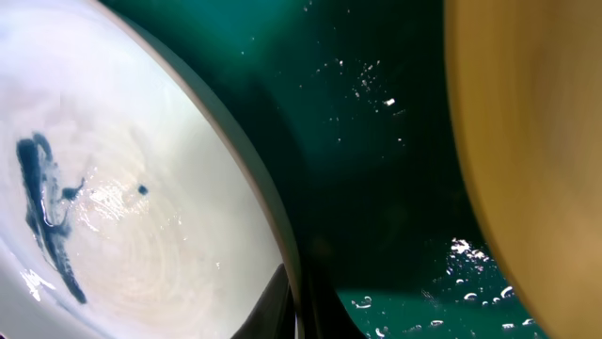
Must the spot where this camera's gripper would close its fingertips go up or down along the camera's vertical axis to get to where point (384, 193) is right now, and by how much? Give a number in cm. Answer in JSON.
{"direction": "up", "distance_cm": 2.8}

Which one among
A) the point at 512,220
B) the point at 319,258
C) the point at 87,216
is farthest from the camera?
the point at 87,216

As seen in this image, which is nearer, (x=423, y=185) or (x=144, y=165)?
(x=423, y=185)

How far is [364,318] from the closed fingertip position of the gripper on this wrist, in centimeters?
2.4

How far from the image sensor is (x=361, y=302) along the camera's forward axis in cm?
9.4

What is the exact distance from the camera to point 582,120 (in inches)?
2.23

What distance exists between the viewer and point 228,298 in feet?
0.34

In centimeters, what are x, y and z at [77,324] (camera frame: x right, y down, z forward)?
(-10.3, 7.3, 14.1)

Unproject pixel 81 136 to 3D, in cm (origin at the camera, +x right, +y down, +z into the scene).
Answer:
(-7.1, -1.1, 9.9)

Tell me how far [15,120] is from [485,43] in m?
0.15

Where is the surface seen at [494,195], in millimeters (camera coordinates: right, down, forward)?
(44, 6, 67)

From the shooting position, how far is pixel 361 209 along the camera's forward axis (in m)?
0.08

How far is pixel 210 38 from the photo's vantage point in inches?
3.07

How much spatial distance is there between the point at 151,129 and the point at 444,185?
0.265 feet

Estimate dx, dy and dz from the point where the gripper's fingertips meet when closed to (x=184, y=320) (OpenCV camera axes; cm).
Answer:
(-4.2, 2.2, 1.9)

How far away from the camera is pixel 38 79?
0.318 feet

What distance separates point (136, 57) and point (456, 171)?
0.09m

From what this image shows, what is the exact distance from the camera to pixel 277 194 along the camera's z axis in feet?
0.29

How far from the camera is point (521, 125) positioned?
61 mm

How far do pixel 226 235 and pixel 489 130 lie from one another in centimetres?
7.6

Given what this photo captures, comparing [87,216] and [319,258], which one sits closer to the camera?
[319,258]

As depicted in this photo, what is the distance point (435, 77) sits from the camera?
0.06m

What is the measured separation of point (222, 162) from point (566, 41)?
79 millimetres

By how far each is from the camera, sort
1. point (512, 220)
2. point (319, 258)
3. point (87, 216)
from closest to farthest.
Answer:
point (512, 220) < point (319, 258) < point (87, 216)

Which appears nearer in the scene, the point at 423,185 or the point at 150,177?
the point at 423,185

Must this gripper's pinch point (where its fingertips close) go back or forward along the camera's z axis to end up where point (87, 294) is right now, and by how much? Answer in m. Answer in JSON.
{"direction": "forward", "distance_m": 0.035}

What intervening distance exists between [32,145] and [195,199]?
2.67 inches
